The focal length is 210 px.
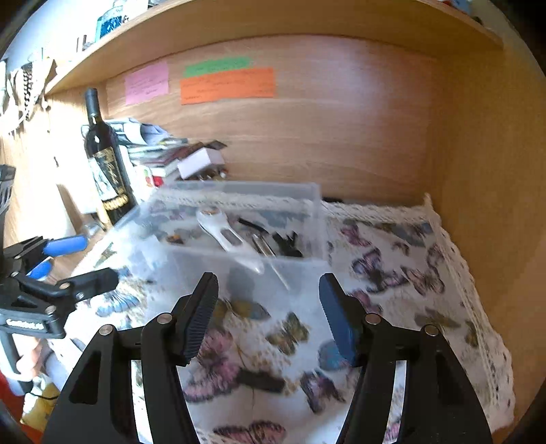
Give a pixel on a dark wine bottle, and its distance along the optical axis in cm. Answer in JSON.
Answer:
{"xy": [103, 160], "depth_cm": 27.6}

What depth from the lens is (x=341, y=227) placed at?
0.329 metres

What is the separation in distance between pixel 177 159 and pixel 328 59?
0.348 metres

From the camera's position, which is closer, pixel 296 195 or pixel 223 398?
pixel 223 398

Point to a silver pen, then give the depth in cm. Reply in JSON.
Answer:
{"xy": [264, 247], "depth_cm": 27.5}

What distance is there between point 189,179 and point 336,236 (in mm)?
296

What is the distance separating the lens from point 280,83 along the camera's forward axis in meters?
0.325

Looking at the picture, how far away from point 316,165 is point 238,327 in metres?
0.334

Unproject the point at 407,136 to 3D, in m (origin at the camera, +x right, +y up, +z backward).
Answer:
(0.274, 0.177, -0.320)

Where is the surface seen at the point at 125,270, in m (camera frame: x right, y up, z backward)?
(-0.212, -0.065, -0.253)

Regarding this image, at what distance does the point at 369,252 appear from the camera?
27.8cm

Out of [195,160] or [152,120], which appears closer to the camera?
[195,160]

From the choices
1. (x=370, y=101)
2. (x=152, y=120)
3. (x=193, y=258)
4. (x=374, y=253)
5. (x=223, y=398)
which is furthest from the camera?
(x=152, y=120)

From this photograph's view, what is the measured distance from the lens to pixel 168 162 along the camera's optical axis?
36.1 centimetres

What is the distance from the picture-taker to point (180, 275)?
224 millimetres

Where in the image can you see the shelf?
[239, 30]

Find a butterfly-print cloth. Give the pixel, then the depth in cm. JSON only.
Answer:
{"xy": [393, 273], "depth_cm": 24.0}

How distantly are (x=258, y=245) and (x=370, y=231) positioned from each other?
0.611 ft

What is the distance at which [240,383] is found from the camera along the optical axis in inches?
5.75

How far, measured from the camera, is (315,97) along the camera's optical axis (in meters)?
0.329

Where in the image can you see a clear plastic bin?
(236, 231)

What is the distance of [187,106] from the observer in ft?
1.243
